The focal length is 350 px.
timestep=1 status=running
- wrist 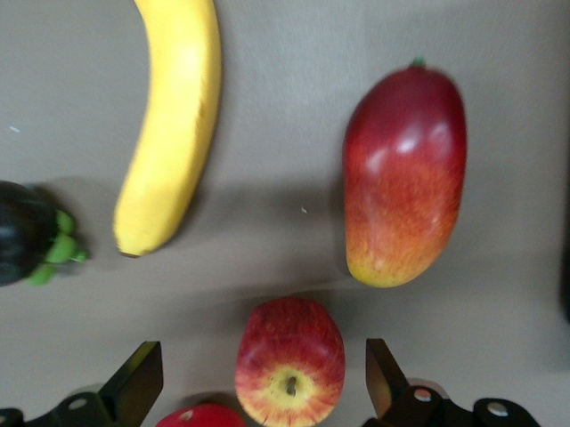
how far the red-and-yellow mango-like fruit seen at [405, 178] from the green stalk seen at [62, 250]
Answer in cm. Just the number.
20.7

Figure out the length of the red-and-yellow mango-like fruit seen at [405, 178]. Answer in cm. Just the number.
11.2

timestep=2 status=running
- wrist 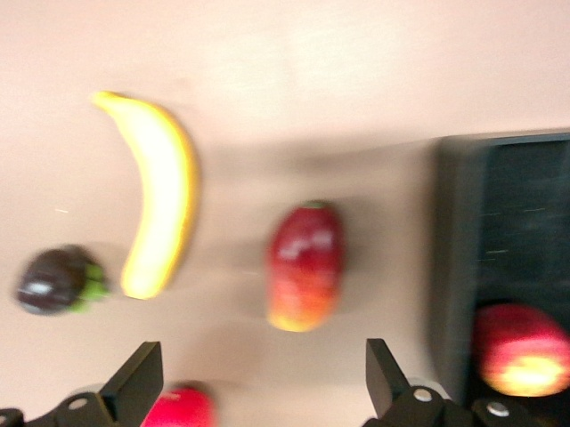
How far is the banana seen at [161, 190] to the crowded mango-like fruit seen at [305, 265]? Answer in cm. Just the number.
13.3

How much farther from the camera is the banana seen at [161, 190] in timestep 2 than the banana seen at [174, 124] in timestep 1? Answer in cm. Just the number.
10.7

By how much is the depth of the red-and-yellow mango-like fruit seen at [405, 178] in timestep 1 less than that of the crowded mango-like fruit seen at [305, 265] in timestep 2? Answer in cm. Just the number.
10.9

